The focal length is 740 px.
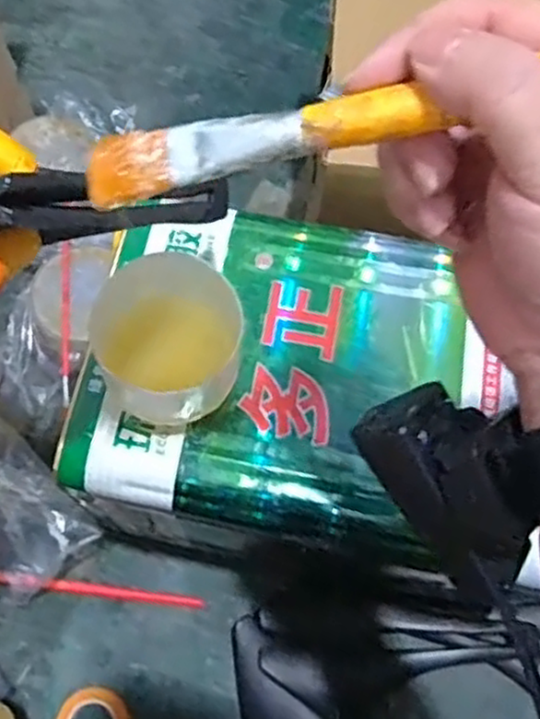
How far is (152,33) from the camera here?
0.881m

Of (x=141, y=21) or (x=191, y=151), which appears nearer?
(x=191, y=151)

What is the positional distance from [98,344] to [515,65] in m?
0.364

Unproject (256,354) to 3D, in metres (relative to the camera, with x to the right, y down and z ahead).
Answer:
(-0.010, -0.004, 0.511)

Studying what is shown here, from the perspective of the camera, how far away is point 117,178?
0.226 m

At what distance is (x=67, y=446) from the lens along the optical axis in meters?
0.490

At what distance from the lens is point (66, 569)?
693 mm

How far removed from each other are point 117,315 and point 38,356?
0.719 ft

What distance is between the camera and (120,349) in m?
0.496

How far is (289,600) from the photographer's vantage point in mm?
668

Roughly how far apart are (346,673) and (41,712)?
26.7 centimetres

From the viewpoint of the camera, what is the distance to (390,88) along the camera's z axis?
8.13 inches

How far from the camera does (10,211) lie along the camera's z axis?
0.233 m

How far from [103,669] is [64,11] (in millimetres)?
794

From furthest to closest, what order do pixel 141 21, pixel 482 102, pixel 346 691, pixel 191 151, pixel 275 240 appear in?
pixel 141 21 → pixel 346 691 → pixel 275 240 → pixel 191 151 → pixel 482 102

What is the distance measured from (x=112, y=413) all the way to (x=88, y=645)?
29.3 centimetres

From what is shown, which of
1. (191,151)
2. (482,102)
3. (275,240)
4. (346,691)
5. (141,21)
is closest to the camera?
(482,102)

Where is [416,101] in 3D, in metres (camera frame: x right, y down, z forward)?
(0.040, -0.072, 0.203)

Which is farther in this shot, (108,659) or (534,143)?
(108,659)

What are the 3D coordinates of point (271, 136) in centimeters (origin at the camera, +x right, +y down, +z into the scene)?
(0.0, -6.7, 21.6)

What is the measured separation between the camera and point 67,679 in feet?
2.187

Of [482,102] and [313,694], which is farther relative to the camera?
[313,694]

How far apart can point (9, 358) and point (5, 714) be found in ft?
0.946
